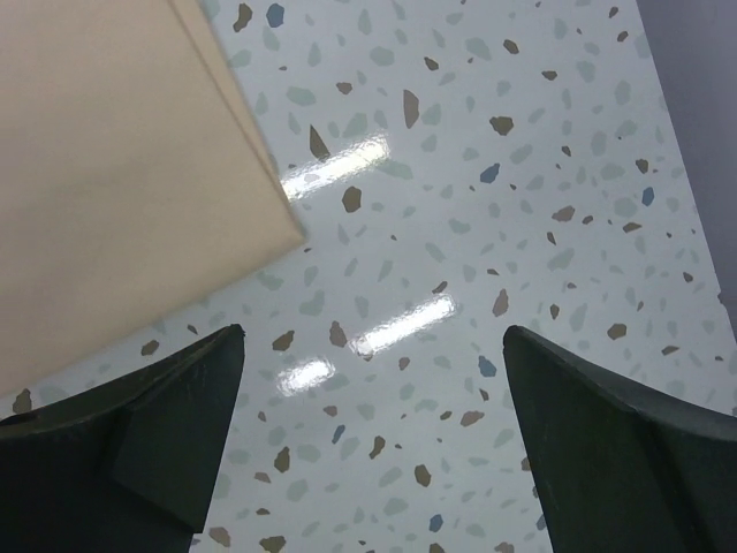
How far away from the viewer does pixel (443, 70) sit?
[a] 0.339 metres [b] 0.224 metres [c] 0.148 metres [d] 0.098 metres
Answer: [a] 0.339 metres
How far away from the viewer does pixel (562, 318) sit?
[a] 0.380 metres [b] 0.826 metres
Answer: [a] 0.380 metres
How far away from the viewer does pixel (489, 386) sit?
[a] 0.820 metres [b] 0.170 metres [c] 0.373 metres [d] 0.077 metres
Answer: [c] 0.373 metres
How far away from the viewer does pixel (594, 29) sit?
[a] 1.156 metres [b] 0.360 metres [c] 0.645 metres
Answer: [b] 0.360 metres
